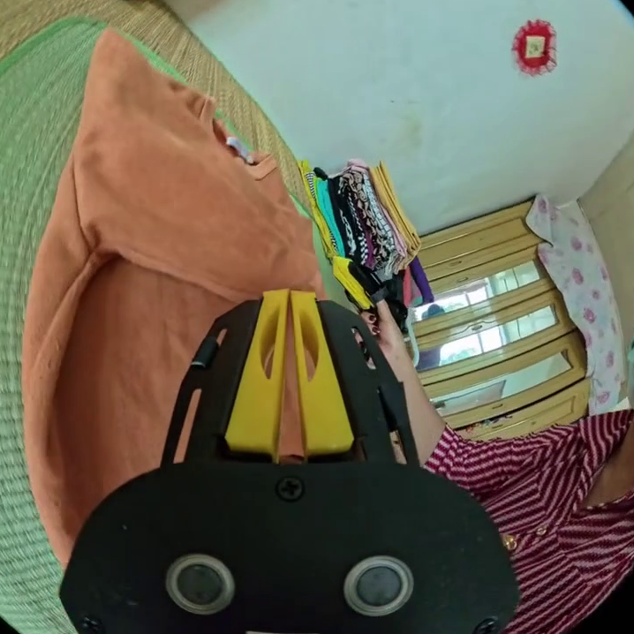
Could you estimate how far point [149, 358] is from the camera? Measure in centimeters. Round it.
Approx. 17 centimetres.
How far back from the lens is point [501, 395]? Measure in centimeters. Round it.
Approx. 176 centimetres.
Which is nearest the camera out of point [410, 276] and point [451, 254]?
Point [410, 276].
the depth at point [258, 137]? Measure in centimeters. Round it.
Approx. 57 centimetres.
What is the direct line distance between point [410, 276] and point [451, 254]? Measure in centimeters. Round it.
Approx. 65 centimetres.
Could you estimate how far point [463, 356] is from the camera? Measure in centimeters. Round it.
Approx. 195 centimetres.
